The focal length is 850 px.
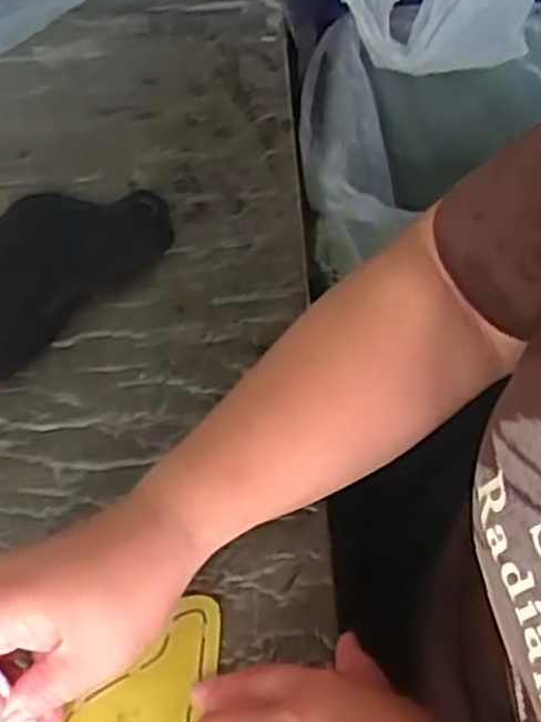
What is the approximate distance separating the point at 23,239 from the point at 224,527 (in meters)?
0.276

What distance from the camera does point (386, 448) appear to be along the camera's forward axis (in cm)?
42.5

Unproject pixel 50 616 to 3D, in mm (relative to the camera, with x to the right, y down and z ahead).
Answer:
(-92, 106, 347)

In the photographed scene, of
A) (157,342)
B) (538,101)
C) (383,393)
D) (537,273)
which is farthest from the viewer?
(538,101)

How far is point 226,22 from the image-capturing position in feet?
2.154

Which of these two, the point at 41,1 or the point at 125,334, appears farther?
the point at 41,1

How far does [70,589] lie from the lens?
13.80 inches

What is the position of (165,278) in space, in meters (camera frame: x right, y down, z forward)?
(-0.067, -0.052, 0.542)

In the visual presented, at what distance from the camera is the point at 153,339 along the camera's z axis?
522 mm

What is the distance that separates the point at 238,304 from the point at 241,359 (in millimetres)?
40

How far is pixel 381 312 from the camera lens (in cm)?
40.5

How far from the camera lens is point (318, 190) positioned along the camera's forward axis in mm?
680

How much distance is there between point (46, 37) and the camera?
25.48 inches

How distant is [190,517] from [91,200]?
0.928ft

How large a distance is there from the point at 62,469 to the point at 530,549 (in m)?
0.270

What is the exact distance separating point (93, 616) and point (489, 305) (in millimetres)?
227

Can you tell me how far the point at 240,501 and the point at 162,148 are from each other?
12.09 inches

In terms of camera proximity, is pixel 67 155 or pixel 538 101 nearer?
pixel 67 155

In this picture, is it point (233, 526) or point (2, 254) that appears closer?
point (233, 526)

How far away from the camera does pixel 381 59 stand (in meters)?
0.699

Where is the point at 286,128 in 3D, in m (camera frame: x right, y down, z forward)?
(0.011, -0.163, 0.600)

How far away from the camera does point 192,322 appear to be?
526 millimetres

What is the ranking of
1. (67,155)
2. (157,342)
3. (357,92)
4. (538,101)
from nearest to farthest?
(157,342) < (67,155) < (357,92) < (538,101)
